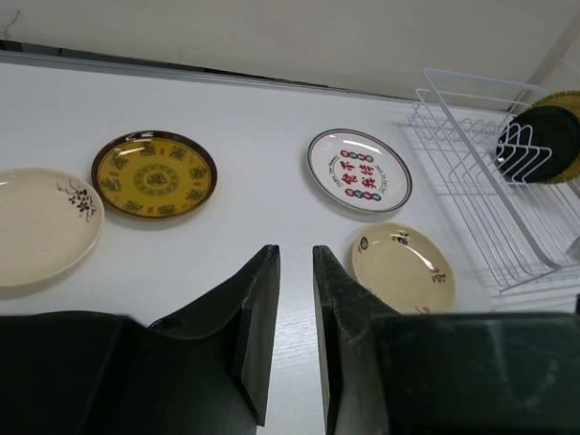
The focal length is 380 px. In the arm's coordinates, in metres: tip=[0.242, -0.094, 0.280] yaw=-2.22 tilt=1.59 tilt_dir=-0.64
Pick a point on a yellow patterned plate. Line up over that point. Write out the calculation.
Yellow patterned plate: at (153, 174)
Going straight down, the gripper lands at: (224, 406)
Error right in the picture ≈ -0.127 m
Error up in the picture ≈ 0.258 m
Picture right, in the arm's axes = (cos(yaw), sin(yaw)) = (cos(-2.22), sin(-2.22)) = (-0.605, -0.797)
Picture up, in the arm's axes = (-sin(yaw), cos(yaw)) = (0.797, -0.605)
Move = error right × picture right + error up × picture up = -0.127 × (-0.605, -0.797) + 0.258 × (0.797, -0.605) = (0.282, -0.055) m
New position = tip + move = (0.242, -0.094) + (0.282, -0.055) = (0.524, -0.149) m
Distance to move = √(0.282² + (-0.055)²) = 0.287 m
Lined up before the move (within 0.02 m)? 0.287 ≥ 0.02, so no
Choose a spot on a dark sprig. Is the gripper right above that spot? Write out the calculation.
Dark sprig: at (82, 201)
Going straight down, the gripper lands at: (224, 406)
Error right in the picture ≈ -0.188 m
Error up in the picture ≈ 0.194 m
Picture right, in the arm's axes = (cos(yaw), sin(yaw)) = (cos(-2.22), sin(-2.22)) = (-0.605, -0.797)
Picture up, in the arm's axes = (-sin(yaw), cos(yaw)) = (0.797, -0.605)
Move = error right × picture right + error up × picture up = -0.188 × (-0.605, -0.797) + 0.194 × (0.797, -0.605) = (0.268, 0.032) m
New position = tip + move = (0.242, -0.094) + (0.268, 0.032) = (0.510, -0.062) m
Distance to move = √(0.268² + 0.032²) = 0.270 m
Lined up (within 0.02 m)? 0.270 ≥ 0.02, so no
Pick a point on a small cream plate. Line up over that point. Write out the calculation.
Small cream plate: at (402, 267)
Going straight down, the gripper lands at: (224, 406)
Error right in the picture ≈ 0.213 m
Error up in the picture ≈ 0.183 m
Picture right, in the arm's axes = (cos(yaw), sin(yaw)) = (cos(-2.22), sin(-2.22)) = (-0.605, -0.797)
Picture up, in the arm's axes = (-sin(yaw), cos(yaw)) = (0.797, -0.605)
Move = error right × picture right + error up × picture up = 0.213 × (-0.605, -0.797) + 0.183 × (0.797, -0.605) = (0.017, -0.280) m
New position = tip + move = (0.242, -0.094) + (0.017, -0.280) = (0.259, -0.374) m
Distance to move = √(0.017² + (-0.280)²) = 0.281 m
Lined up before the move (within 0.02 m)? 0.281 ≥ 0.02, so no
